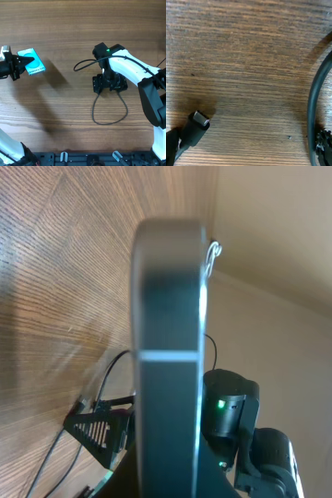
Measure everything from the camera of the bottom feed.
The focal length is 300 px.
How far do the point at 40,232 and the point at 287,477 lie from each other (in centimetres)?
34.4

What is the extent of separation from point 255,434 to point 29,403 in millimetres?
270

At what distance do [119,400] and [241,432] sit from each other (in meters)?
0.201

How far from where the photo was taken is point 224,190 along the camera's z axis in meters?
0.629

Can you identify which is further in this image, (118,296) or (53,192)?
(118,296)

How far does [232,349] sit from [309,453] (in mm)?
441

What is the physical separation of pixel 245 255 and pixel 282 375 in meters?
0.449

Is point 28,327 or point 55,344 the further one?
point 55,344

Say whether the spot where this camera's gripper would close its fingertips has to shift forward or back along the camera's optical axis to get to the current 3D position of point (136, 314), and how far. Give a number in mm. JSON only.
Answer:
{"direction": "back", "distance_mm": 44}

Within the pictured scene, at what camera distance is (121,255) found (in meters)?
0.315

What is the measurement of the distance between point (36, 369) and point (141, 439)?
21.8 cm

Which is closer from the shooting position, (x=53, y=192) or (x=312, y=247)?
(x=53, y=192)

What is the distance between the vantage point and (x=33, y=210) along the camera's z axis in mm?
172

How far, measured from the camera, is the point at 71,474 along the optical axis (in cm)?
49.5

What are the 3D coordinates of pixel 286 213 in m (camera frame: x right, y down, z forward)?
(0.250, -0.246, 0.612)

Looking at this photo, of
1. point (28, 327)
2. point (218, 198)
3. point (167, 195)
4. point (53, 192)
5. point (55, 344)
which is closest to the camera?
point (53, 192)

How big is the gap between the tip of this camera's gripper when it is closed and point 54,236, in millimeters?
161

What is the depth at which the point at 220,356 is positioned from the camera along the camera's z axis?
1.076 meters

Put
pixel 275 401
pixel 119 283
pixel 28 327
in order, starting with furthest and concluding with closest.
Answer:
pixel 275 401, pixel 119 283, pixel 28 327

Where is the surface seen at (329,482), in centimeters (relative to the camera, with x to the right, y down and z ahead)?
(55.8, 51.4, 100.2)

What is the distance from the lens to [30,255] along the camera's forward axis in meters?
0.185

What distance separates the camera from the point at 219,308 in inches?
43.16

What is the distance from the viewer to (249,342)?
1.069 meters

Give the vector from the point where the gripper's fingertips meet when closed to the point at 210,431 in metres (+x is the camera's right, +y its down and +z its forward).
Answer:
(0.051, 0.082, 0.252)

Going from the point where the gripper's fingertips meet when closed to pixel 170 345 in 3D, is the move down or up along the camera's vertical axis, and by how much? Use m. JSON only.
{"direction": "up", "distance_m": 0.032}

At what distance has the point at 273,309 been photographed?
1071 mm

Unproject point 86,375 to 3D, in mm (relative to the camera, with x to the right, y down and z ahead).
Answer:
(-98, 53, 368)
